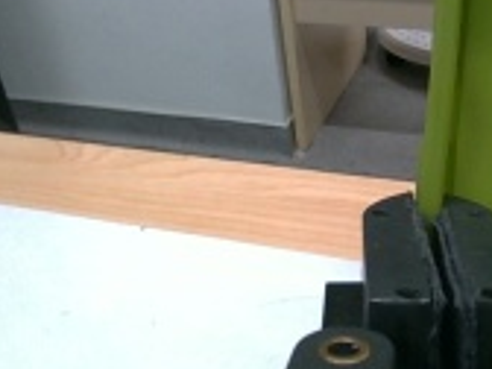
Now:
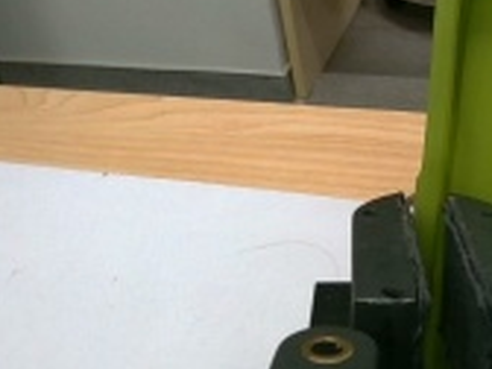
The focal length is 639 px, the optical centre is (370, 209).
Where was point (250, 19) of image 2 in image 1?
[257, 71]
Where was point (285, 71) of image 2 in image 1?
[287, 122]
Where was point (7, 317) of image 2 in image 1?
[59, 353]
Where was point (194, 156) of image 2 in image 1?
[219, 213]
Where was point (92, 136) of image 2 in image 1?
[125, 190]
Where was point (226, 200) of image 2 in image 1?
[251, 257]
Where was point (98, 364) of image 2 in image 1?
out of view
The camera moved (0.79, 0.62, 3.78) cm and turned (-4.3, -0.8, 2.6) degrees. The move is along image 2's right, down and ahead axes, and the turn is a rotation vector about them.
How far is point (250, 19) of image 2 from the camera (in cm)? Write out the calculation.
Match in image 1: (257, 71)
Lens distortion: small
Without the rotation = (257, 71) rotated by (4.3, 0.8, -2.6) degrees = (257, 26)
Parallax in x = 257 - 250 = 7 px, too small to triangulate
Depth by eye ≈ 139.1 cm
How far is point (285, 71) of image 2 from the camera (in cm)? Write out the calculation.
Match in image 1: (287, 122)
Lens distortion: small
Without the rotation = (287, 122) rotated by (4.3, 0.8, -2.6) degrees = (290, 76)
Parallax in x = 290 - 285 = 5 px, too small to triangulate
Depth by eye ≈ 146.6 cm
